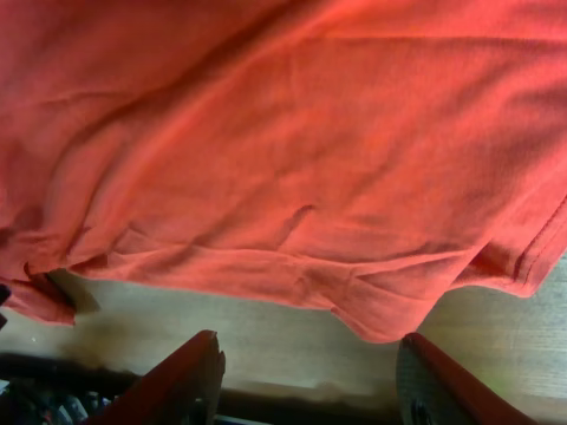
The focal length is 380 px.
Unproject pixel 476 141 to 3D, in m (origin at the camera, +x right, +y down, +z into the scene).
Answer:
(0.091, -0.034, 0.174)

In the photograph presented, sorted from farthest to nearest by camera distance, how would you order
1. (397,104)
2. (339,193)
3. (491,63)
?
(339,193) → (397,104) → (491,63)

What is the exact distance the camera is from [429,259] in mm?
194

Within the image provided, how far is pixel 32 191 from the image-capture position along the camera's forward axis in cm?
32.6

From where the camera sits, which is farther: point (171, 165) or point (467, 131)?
point (171, 165)

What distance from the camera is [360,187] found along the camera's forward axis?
0.207 metres

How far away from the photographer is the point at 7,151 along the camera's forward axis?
323 mm

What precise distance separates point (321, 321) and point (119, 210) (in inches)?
6.77

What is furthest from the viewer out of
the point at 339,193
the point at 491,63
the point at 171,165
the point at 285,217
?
the point at 171,165

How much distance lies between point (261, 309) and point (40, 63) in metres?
0.230

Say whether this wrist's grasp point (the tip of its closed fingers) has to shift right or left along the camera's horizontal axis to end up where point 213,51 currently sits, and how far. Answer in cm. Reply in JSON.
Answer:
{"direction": "left", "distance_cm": 4.4}

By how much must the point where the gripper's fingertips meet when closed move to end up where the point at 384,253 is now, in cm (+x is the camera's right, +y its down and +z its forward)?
(5.0, -1.2, 11.4)

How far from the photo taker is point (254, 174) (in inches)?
9.37

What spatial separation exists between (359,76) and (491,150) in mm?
72

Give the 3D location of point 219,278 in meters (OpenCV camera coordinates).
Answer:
(-0.047, 0.049, 0.288)

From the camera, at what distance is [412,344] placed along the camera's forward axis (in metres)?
0.085

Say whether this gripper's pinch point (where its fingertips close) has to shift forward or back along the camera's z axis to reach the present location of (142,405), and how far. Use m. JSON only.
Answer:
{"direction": "back", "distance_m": 0.034}

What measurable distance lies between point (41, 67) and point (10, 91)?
0.143 ft

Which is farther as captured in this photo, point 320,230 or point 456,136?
point 320,230

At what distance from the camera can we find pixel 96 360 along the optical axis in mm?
424

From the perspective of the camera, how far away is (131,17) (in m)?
0.227

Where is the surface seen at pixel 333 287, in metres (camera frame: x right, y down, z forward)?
(0.032, 0.047, 0.237)

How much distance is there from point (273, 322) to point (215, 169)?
0.125 m

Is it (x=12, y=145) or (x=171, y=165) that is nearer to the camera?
(x=171, y=165)

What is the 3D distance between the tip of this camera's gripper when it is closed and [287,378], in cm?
24.0

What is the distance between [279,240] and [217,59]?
11.4cm

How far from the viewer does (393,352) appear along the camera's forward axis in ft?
0.847
